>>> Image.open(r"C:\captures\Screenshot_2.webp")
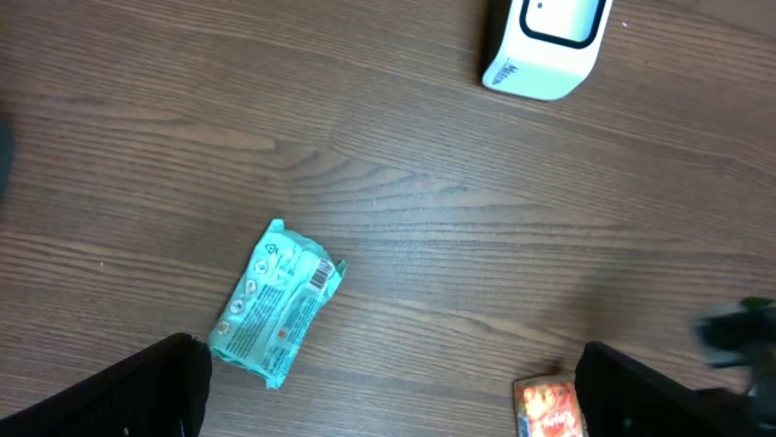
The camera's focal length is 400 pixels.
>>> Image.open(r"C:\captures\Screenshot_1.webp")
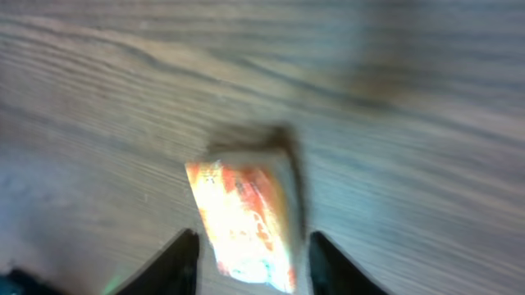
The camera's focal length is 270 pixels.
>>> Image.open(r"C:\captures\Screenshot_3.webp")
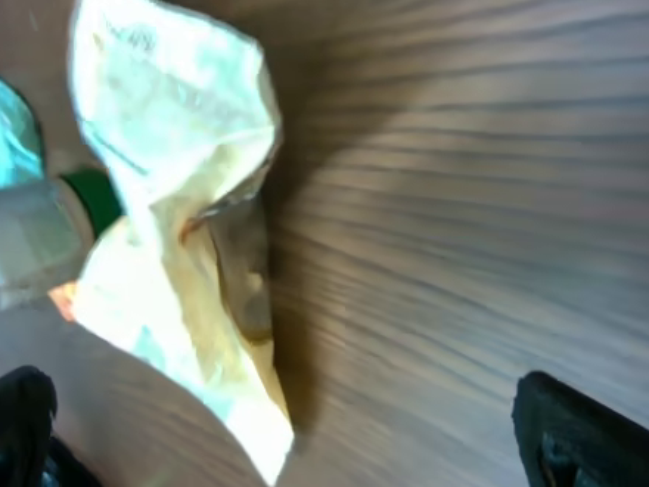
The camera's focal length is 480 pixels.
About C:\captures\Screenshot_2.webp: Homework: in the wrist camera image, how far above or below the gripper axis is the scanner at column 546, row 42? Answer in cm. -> Up by 6.0 centimetres.
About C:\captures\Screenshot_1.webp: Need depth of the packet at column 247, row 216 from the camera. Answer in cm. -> 12.9 centimetres.
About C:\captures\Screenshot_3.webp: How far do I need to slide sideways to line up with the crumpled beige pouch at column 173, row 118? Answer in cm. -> Left by 3.6 centimetres.
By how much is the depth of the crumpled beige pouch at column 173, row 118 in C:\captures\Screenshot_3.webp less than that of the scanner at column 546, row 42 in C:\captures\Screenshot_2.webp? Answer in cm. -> 19.1 centimetres.
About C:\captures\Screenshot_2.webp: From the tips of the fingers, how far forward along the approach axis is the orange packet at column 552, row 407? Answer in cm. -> 18.2 centimetres.
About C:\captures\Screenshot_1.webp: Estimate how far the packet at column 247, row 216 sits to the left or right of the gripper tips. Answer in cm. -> Left by 0.6 centimetres.
